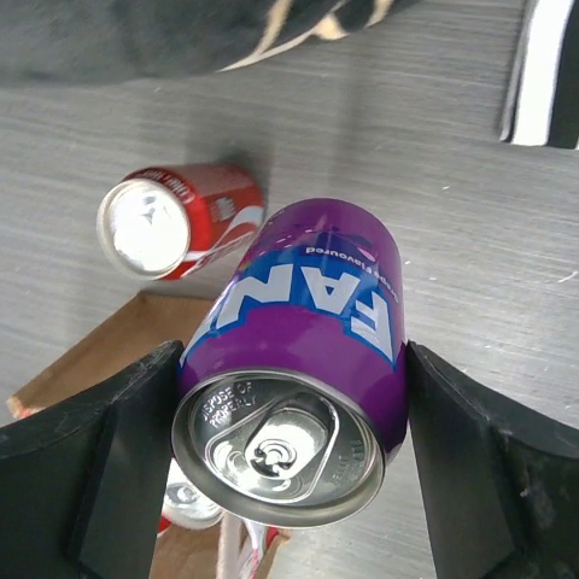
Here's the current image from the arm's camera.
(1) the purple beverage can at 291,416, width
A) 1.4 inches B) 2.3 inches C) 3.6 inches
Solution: B)
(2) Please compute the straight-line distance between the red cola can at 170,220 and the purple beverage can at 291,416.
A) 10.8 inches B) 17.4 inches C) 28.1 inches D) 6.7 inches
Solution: D)
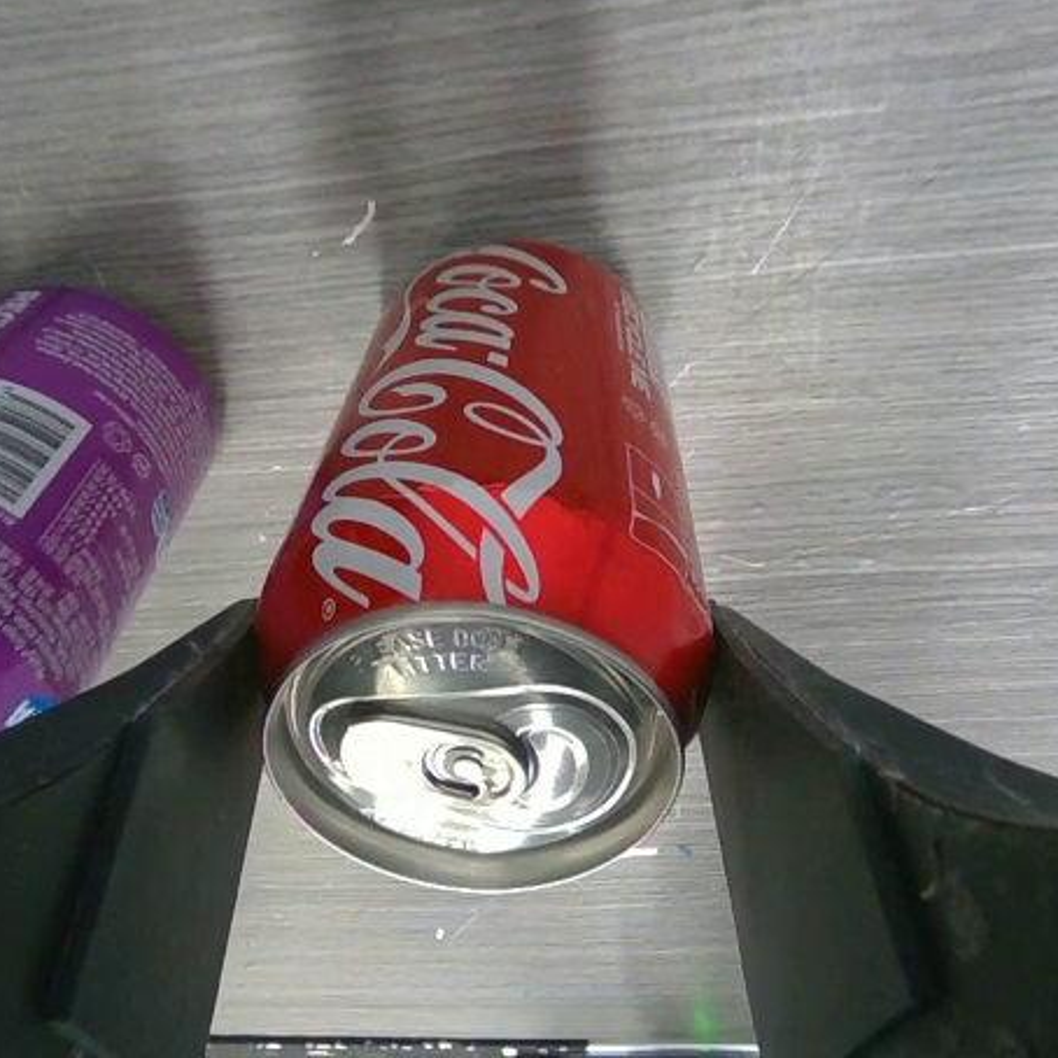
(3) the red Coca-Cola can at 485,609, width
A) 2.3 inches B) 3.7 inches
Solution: A)
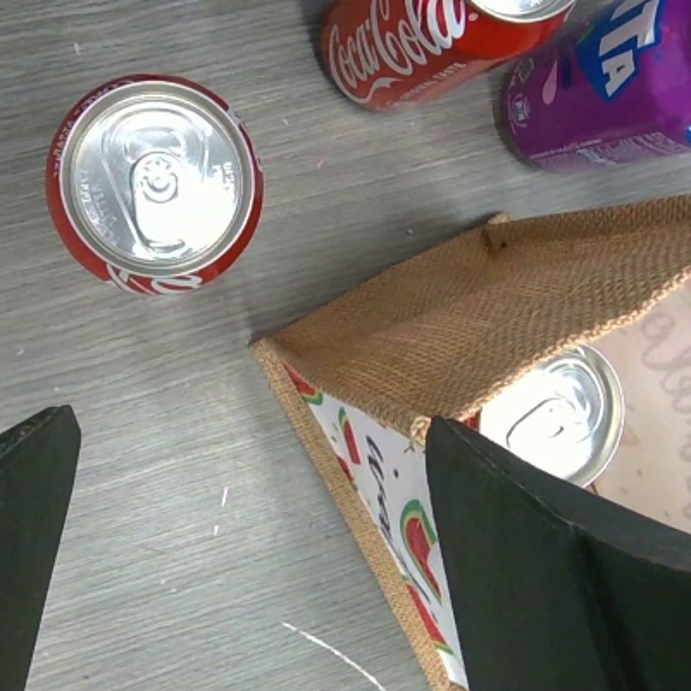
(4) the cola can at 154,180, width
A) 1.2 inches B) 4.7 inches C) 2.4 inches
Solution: C)
